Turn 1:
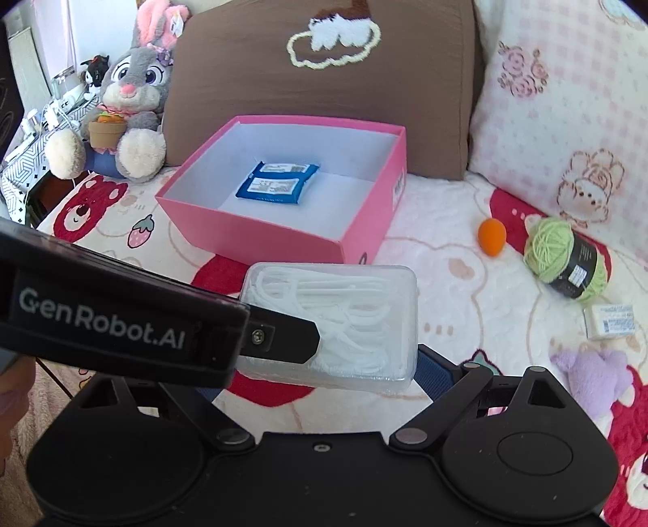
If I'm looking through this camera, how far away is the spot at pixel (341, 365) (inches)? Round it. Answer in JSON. {"result_in": 5}
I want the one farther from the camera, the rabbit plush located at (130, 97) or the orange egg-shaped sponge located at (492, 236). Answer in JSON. {"result": "rabbit plush"}
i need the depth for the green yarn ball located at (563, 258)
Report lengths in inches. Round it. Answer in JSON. {"result_in": 10}
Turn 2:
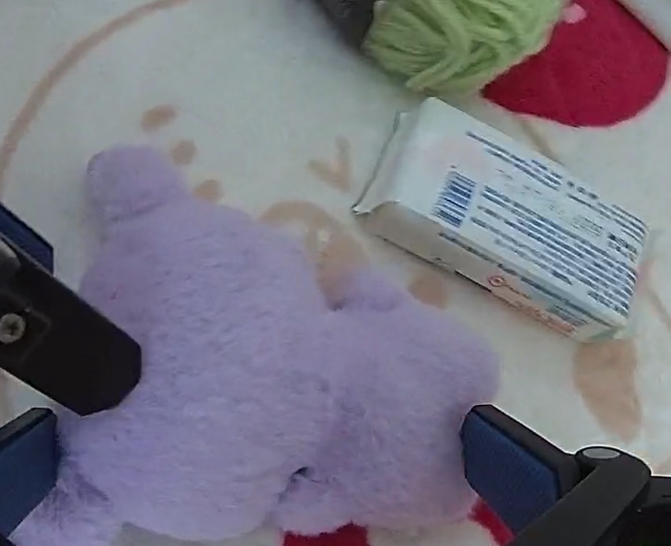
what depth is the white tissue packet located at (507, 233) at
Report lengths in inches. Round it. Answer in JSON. {"result_in": 7}
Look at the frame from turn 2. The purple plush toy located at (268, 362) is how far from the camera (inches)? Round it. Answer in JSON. {"result_in": 5}
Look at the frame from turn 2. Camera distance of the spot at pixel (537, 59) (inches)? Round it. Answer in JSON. {"result_in": 10}
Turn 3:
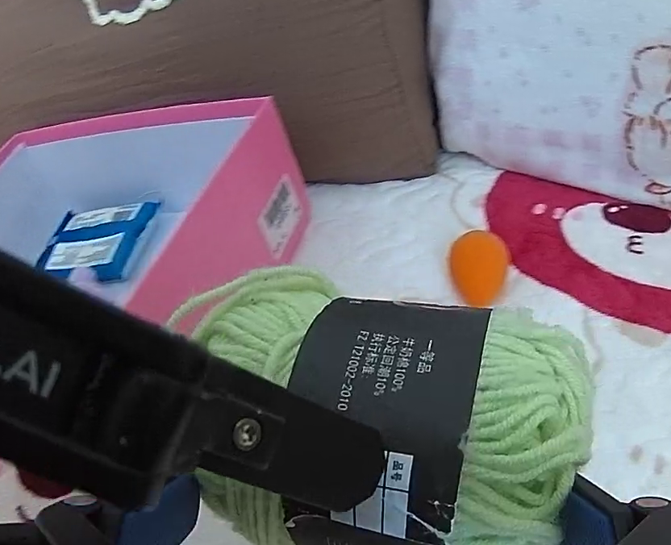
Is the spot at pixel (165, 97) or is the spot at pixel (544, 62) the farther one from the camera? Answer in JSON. {"result": "spot at pixel (165, 97)"}
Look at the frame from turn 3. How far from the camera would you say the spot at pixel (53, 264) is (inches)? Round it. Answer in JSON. {"result_in": 20}
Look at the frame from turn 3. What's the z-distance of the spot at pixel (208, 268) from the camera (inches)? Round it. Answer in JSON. {"result_in": 13}
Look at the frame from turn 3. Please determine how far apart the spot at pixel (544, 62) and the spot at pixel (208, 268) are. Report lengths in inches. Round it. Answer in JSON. {"result_in": 10}
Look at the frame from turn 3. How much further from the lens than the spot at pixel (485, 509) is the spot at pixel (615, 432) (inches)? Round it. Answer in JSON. {"result_in": 7}
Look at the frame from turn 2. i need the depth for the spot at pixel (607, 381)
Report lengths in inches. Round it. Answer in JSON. {"result_in": 8}
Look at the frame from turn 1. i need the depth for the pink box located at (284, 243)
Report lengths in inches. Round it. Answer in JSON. {"result_in": 12}
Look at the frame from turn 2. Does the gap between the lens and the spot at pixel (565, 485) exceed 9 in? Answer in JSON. {"result": false}
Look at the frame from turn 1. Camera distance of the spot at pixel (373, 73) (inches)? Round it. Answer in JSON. {"result_in": 13}
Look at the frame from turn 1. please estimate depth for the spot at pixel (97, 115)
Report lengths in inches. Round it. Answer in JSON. {"result_in": 18}
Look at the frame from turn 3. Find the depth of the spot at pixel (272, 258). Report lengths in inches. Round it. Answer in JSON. {"result_in": 16}
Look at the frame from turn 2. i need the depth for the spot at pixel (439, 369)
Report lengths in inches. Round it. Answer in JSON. {"result_in": 6}
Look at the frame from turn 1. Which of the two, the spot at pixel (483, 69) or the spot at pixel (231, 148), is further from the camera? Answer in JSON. {"result": "spot at pixel (231, 148)"}
